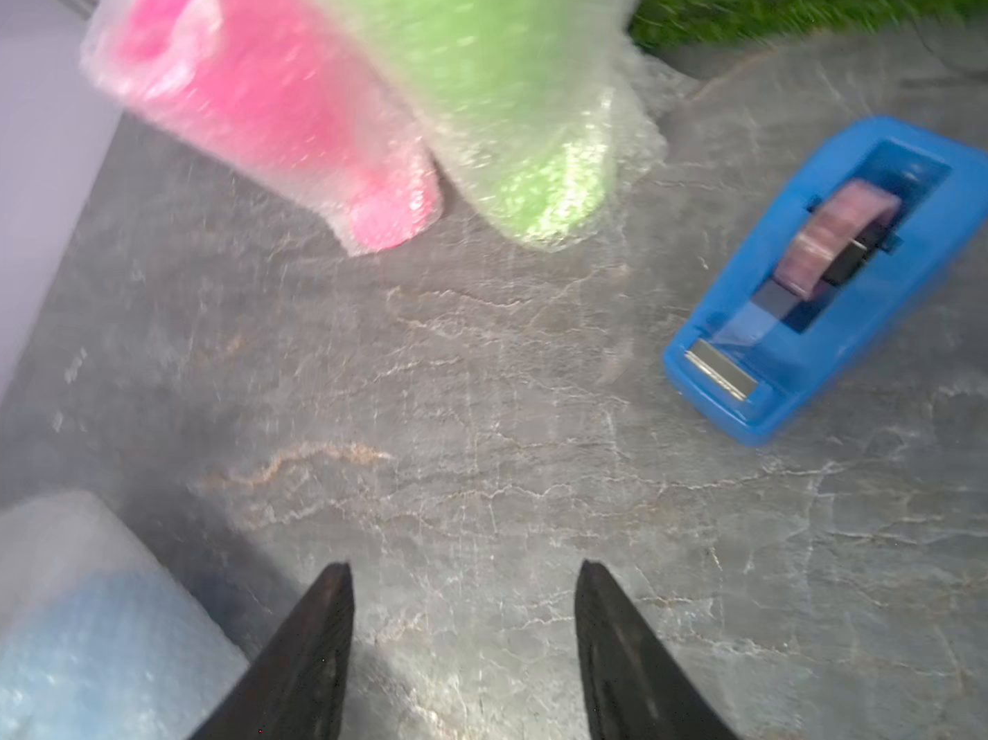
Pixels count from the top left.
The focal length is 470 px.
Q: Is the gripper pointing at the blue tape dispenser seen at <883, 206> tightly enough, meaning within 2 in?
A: no
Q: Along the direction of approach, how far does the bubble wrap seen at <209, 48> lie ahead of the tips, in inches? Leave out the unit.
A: 5.5
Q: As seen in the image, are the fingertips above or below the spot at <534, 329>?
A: below
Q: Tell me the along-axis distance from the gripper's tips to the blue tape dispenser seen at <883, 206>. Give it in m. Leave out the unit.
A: 0.095
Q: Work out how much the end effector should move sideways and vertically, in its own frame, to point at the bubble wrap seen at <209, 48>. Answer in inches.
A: left 3.8 / up 3.9
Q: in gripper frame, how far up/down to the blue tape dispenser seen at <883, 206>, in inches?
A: up 2.1
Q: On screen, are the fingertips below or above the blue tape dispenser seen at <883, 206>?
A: below
